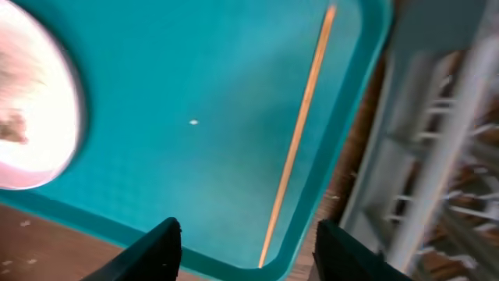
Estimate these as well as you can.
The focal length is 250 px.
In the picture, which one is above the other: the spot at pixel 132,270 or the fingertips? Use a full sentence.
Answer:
In the picture, the fingertips are above the spot at pixel 132,270.
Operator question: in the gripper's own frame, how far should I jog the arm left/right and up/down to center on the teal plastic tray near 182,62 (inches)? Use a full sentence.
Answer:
The sideways and vertical offset from the gripper's axis to the teal plastic tray near 182,62 is 2.2 in left and 1.6 in up.
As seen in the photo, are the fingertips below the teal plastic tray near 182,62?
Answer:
Yes.
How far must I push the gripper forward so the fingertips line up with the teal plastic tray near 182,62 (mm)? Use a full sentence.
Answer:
The forward distance from the fingertips along the gripper's pointing direction to the teal plastic tray near 182,62 is 151 mm.
